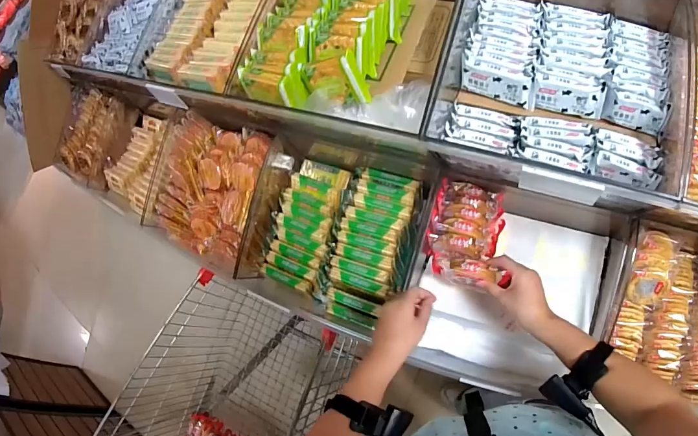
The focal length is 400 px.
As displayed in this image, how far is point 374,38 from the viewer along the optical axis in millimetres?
496

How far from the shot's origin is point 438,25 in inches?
20.50

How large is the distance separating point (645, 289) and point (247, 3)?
811 millimetres

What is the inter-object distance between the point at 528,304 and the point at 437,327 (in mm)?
212

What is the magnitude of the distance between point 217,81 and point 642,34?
0.63 m

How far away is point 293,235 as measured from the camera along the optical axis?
2.344 ft

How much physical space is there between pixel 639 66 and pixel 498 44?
0.20 m

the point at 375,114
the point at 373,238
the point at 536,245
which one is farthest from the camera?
the point at 373,238

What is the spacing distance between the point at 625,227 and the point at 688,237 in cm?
19.1

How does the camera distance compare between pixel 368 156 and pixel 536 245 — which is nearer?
pixel 536 245

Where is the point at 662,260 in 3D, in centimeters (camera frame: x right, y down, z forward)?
(46.3, 8.3, 46.3)

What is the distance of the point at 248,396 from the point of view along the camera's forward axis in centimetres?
99.8

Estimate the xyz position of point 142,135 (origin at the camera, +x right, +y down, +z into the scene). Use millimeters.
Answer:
(-576, -202, 977)

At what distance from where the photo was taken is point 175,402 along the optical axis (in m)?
0.90

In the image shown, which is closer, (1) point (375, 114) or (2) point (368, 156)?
(1) point (375, 114)

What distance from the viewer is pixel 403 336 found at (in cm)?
45.2

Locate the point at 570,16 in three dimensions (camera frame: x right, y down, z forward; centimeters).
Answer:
(30.2, -27.5, 43.7)

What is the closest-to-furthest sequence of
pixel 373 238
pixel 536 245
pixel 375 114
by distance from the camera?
pixel 375 114, pixel 536 245, pixel 373 238

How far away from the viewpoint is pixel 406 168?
0.68 m

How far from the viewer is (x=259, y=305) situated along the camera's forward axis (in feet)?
3.40

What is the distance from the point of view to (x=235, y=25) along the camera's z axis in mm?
607

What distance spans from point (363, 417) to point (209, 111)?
0.65 metres
